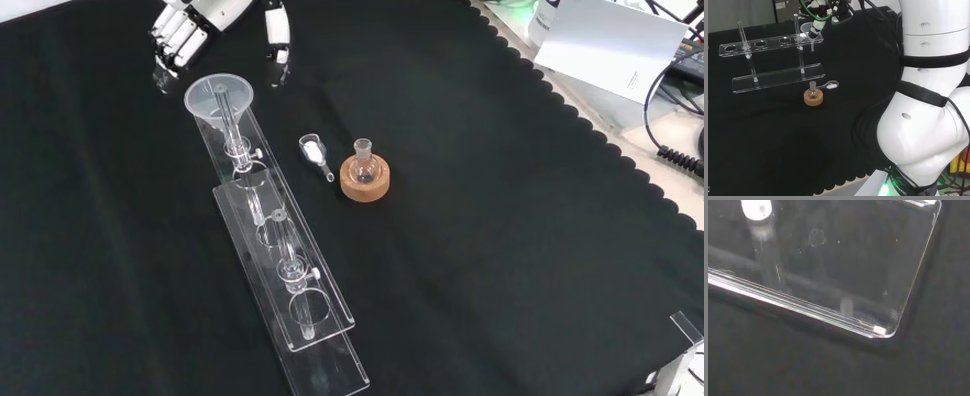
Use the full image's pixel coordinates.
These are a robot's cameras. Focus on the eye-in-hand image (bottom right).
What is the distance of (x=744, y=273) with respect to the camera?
0.345 metres

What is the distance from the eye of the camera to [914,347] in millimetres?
330

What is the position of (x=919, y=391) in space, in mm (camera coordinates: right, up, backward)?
(42, -49, -321)

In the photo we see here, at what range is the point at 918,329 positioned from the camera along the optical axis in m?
0.334

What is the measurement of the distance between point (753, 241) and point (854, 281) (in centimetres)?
6.2

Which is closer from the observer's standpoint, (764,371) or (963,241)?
(764,371)

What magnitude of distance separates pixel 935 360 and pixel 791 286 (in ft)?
0.290

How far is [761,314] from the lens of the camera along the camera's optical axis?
13.24 inches

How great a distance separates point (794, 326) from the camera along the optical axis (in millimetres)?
334

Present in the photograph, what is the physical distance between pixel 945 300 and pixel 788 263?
9.1cm

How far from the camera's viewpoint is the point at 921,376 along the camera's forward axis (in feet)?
1.062

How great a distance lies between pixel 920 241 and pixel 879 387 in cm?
9.0

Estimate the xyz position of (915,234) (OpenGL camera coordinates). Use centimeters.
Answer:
(4.5, 3.7, -35.5)

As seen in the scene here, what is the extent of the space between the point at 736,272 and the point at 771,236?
0.094ft

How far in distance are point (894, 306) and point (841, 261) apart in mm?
40

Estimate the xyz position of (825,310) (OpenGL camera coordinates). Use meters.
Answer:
(-0.007, -0.007, -0.337)

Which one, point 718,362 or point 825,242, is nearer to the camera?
point 718,362

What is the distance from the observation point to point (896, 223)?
358 millimetres

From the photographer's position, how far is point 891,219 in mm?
358

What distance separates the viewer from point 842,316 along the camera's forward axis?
33.5 centimetres
